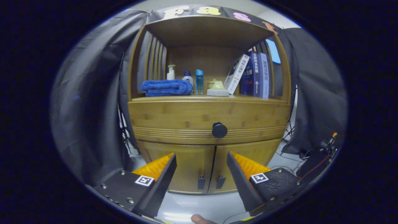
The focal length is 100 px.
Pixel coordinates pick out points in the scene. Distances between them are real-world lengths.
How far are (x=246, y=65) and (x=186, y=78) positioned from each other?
33.5 cm

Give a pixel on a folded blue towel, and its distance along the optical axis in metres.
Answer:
(167,87), 0.302 metres

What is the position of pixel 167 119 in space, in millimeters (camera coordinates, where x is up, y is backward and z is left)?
(-10, -266, 93)

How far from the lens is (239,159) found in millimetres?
120

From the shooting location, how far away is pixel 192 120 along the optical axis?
26.8 cm

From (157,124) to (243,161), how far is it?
0.244m

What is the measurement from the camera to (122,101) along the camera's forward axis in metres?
0.558

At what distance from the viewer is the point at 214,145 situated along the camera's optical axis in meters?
0.296

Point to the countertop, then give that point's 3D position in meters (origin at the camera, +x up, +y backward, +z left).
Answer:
[205,99], at (0.051, -0.261, -0.011)

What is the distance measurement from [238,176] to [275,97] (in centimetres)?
39.9

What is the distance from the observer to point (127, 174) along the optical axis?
0.203 ft

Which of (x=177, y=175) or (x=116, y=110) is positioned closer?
(x=177, y=175)

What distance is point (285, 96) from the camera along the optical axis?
0.269 metres

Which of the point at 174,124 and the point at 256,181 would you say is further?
the point at 174,124

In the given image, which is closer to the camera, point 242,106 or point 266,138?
point 242,106

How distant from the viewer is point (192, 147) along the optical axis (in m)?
0.294

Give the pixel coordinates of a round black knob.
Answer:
[219,129]

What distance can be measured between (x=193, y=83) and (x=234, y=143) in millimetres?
438

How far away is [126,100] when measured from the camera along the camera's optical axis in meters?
0.565

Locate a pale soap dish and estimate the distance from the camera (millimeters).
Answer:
[218,89], 300 millimeters

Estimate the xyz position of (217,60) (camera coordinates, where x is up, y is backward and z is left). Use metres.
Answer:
(0.396, -0.547, -0.103)
